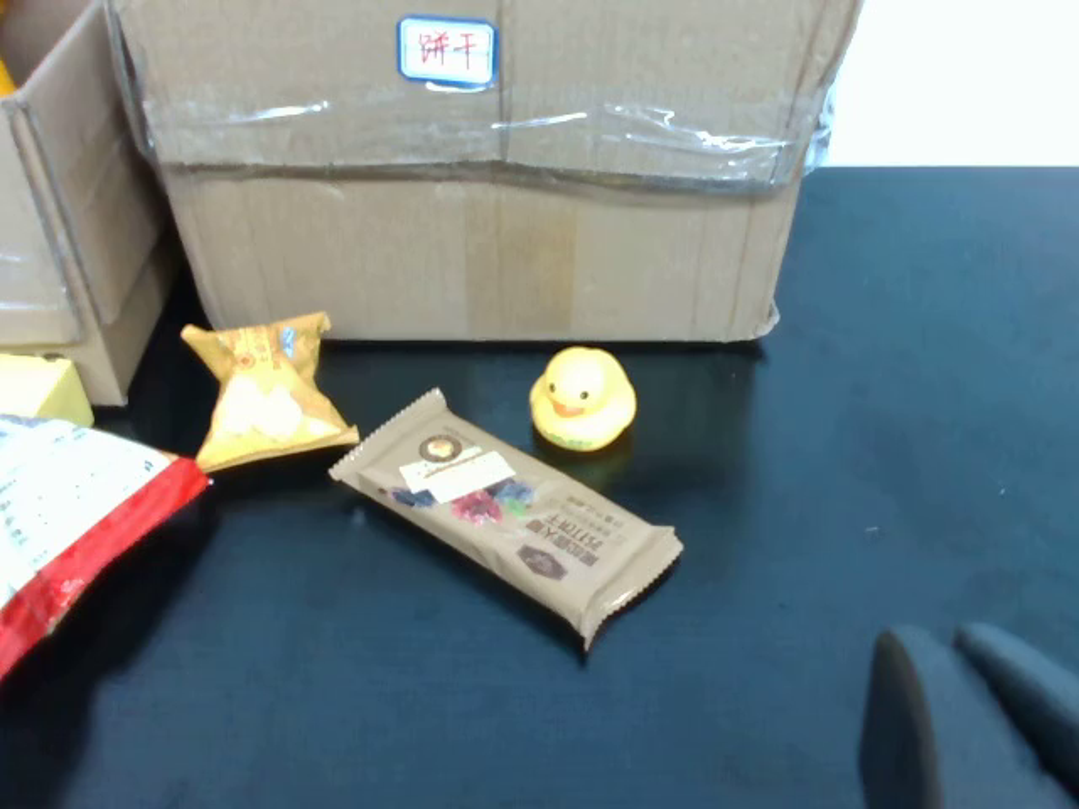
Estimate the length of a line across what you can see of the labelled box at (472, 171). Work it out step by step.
Actual size ≈ 27.6 cm
Edges: (157, 171), (805, 171)
Apparent size = 805 - 157 = 648 px
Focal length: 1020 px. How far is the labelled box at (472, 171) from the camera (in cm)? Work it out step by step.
Depth = focal length × actual size / apparent size = 1020 × 27.6 / 648 = 43.4 cm
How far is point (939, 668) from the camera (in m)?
0.102
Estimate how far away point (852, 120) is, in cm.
64.1
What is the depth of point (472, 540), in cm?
39.8
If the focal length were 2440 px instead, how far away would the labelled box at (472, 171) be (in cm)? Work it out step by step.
Depth = focal length × actual size / apparent size = 2440 × 27.6 / 648 = 103.9 cm
